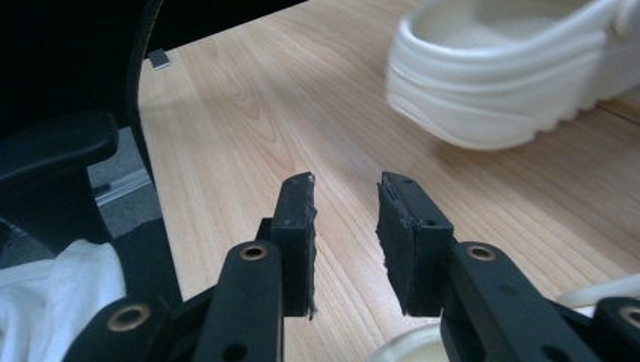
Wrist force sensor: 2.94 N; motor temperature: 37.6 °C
Query: what is distance of point [237, 68] to the camera
I need it in mm. No need to be exact. Format: JSON
Result: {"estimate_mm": 368}
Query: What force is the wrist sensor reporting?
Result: 2.94 N
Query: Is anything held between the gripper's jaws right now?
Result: No, the jaws are empty.
Query: the depth at the dark chair seen at [52, 159] in mm? No need to be exact. Format: JSON
Result: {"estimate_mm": 332}
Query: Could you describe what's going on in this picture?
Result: A black two-fingered gripper reaches over a light wood-grain tabletop. A cream-coloured clog is at the upper right, and part of another pale object shows at the bottom edge. On the left there is a dark chair with an armrest and some white cloth on it.
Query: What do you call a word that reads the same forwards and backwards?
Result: It is called a palindrome.
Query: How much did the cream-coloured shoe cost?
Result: I can't tell from the photo.
